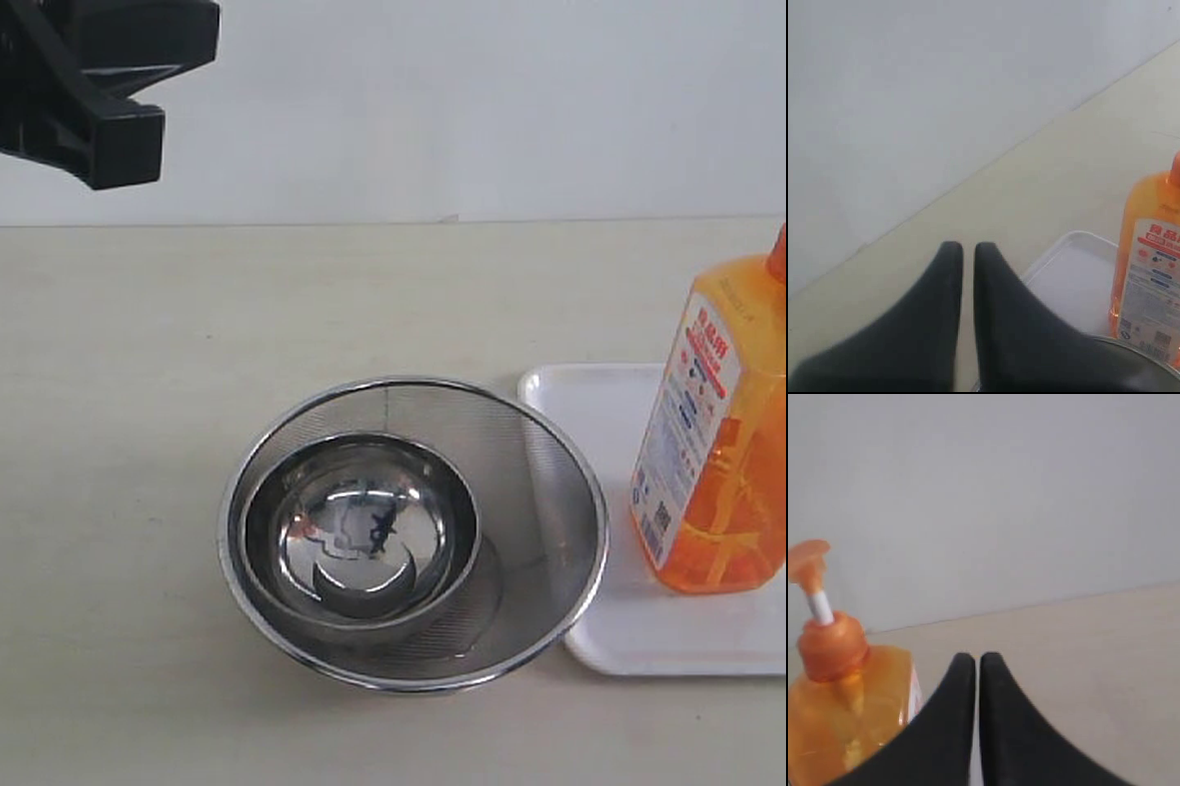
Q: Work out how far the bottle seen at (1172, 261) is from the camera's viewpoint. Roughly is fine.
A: 354 millimeters.
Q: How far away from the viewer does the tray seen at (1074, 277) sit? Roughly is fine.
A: 550 millimeters.
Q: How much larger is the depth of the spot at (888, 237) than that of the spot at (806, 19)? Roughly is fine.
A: 211 millimeters.
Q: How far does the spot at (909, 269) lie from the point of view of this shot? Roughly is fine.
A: 596 millimeters.
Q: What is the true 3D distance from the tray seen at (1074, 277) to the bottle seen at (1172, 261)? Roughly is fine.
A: 207 millimeters.
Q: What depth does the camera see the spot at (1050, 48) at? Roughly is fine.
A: 770 millimeters.
